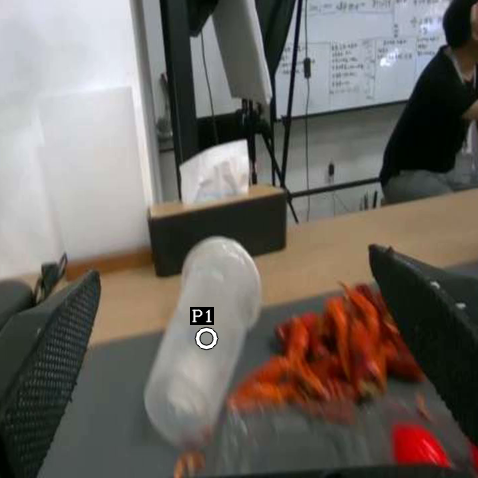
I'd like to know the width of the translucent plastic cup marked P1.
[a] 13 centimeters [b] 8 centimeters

b

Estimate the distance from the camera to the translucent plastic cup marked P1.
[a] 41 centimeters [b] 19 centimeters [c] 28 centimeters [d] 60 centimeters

c

